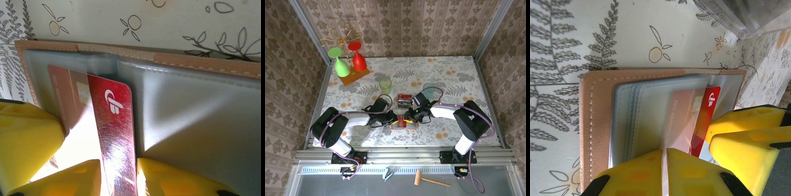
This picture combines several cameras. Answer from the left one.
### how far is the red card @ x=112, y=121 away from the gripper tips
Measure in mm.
21

